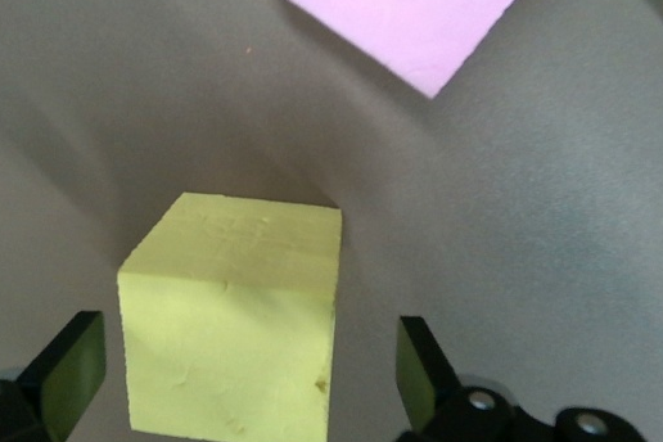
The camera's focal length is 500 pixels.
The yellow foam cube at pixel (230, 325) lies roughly 0.027 meters from the fingertips.
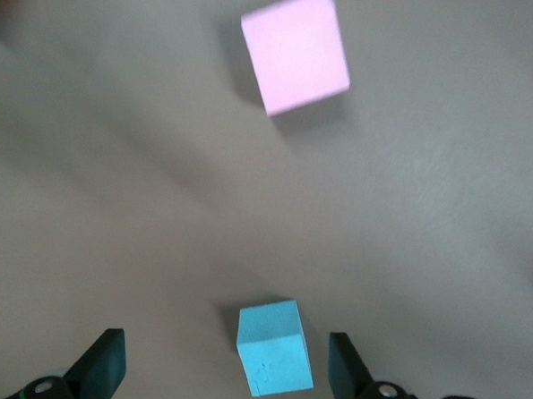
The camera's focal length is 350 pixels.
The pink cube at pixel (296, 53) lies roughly 0.188 meters from the fingertips.
